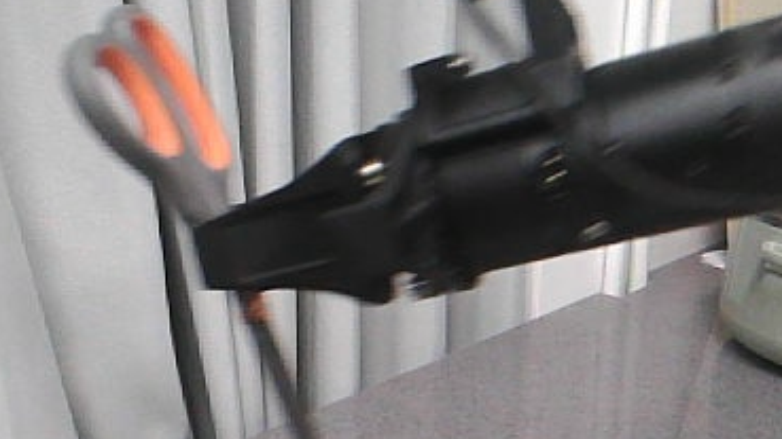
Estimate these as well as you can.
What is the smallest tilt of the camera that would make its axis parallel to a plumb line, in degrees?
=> 74°
